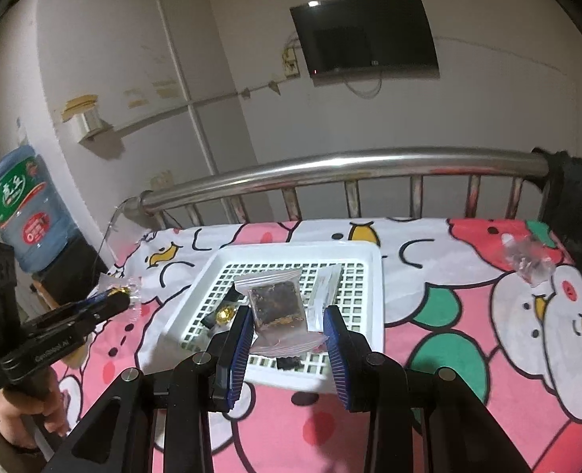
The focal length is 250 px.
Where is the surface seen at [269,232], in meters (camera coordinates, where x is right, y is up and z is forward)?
(-0.048, 0.009, 0.548)

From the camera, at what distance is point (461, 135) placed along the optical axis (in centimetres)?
113.9

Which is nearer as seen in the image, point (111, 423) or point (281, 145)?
point (111, 423)

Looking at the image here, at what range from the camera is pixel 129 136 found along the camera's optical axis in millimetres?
661

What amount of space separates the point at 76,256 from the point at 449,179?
6.173ft

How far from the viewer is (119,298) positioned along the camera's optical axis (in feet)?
0.581

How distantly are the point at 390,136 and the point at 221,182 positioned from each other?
46.58 inches

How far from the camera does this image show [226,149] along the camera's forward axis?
1.265 metres

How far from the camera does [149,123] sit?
0.744 meters

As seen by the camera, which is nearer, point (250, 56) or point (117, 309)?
point (117, 309)

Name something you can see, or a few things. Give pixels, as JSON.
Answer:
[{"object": "clear wrapper", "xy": [529, 262]}]

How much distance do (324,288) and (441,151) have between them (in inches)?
14.11

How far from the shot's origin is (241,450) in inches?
7.57

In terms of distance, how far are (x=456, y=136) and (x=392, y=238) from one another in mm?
1263

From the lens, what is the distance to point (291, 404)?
0.776 feet

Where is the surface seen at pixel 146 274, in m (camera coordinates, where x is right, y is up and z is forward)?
(-0.346, -0.088, 0.509)

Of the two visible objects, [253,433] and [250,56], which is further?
[250,56]

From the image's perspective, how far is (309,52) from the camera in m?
1.060
